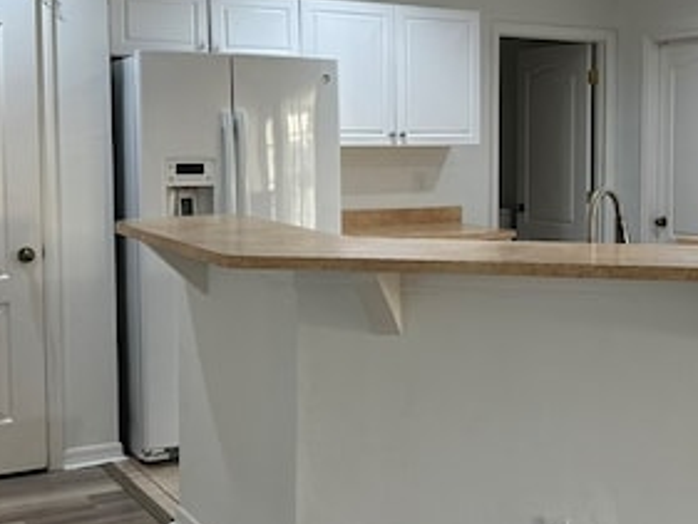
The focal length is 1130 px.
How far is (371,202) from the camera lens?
591 centimetres

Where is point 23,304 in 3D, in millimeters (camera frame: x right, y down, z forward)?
(-1272, 161, 4698)

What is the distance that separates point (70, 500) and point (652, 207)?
137 inches

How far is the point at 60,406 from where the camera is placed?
4.81 meters

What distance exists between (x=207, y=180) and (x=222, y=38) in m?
0.74

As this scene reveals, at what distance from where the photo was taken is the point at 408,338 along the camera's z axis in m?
2.94

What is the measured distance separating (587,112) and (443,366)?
12.7 feet

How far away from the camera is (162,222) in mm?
3727

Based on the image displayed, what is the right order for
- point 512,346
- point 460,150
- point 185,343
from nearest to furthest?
point 512,346
point 185,343
point 460,150

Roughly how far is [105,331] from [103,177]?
0.64m

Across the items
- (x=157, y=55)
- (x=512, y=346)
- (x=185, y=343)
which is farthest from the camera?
(x=157, y=55)

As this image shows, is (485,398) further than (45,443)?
No

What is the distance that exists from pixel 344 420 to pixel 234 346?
563 mm

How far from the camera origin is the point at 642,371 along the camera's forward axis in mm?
2735

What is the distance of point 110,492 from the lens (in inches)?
177

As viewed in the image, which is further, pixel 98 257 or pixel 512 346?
pixel 98 257

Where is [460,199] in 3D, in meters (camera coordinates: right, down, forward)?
(0.61, -0.34, 6.16)

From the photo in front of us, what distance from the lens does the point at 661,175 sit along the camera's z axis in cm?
618

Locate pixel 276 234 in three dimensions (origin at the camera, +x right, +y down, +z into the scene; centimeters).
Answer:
(-20, -8, 323)

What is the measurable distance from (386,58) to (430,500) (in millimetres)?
2987

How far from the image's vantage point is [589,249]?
9.24 feet

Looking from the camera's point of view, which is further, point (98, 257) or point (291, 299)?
point (98, 257)

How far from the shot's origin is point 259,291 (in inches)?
128
